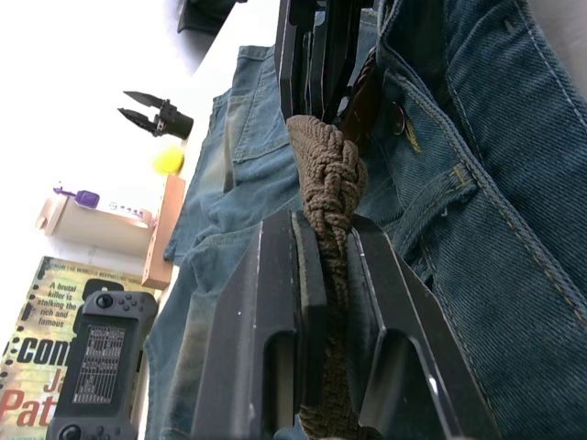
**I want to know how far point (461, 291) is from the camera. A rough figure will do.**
approx. 14 cm

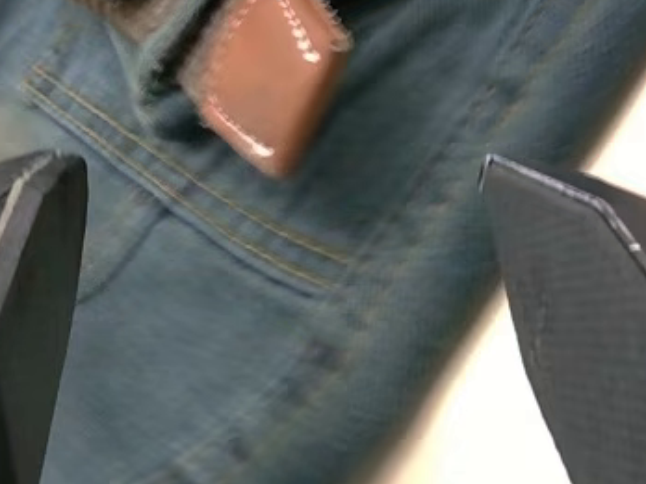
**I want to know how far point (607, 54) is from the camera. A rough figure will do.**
approx. 14 cm

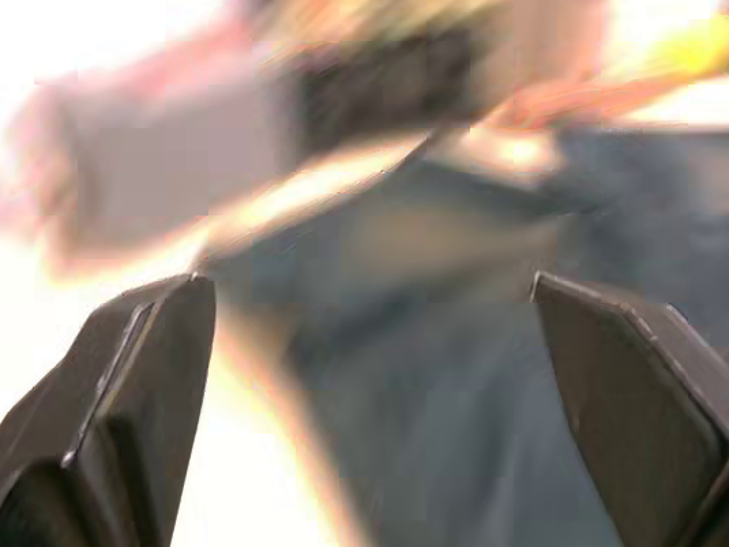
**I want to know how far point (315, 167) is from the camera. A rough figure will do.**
approx. 47 cm

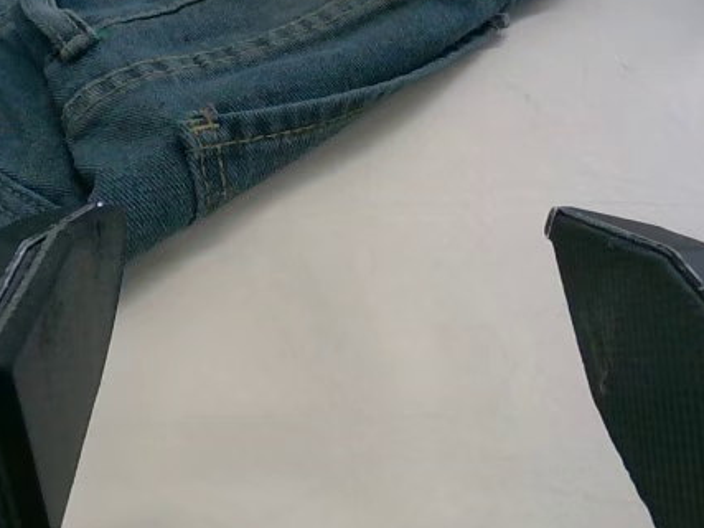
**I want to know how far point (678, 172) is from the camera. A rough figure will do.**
approx. 22 cm

